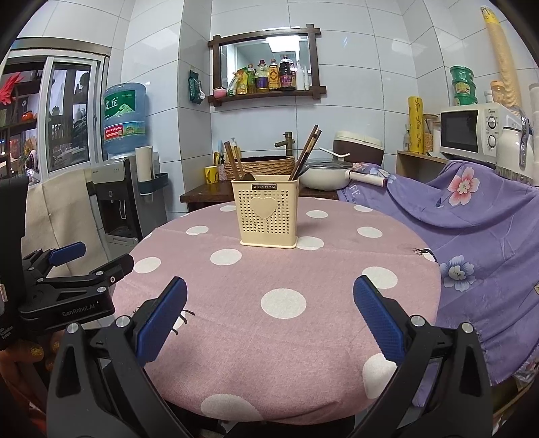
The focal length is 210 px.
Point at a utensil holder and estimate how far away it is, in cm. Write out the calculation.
Pixel: (266, 202)
Opposite edges: (236, 211), (296, 211)
Apparent span = 296 - 236 = 60 px
True span ≈ 13.5 cm
Distance = focal length * true span / apparent span = 210 * 13.5 / 60 = 47.2 cm
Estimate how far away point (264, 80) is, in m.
1.082
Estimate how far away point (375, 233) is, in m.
0.502
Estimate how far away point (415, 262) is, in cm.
35.5
